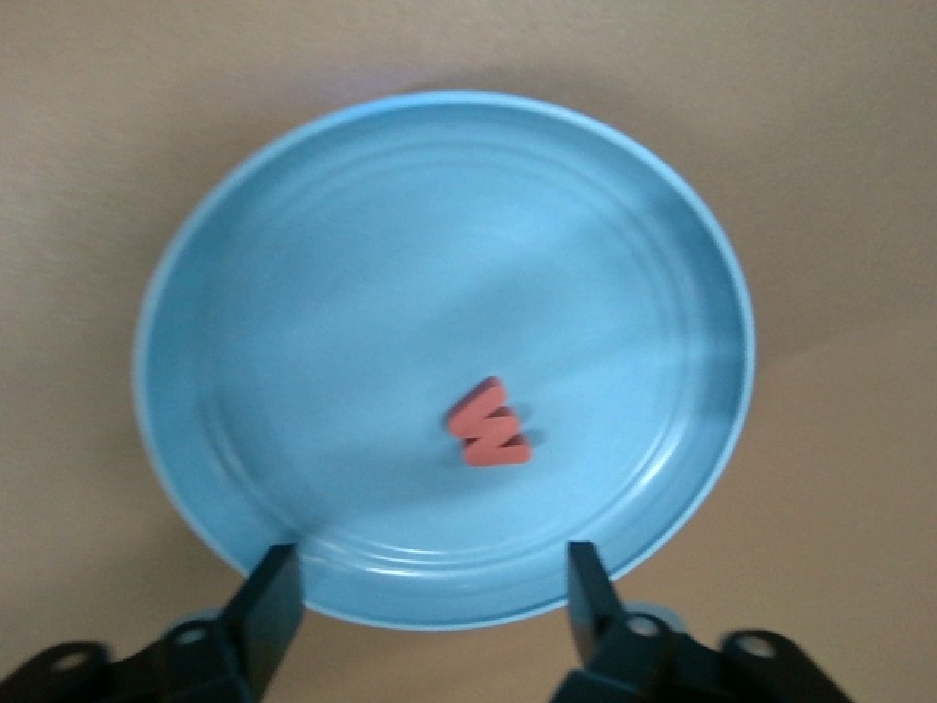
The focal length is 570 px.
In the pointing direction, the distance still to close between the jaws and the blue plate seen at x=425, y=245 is 3 centimetres.
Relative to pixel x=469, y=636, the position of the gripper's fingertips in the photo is higher.
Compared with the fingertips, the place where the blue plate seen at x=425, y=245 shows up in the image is higher.
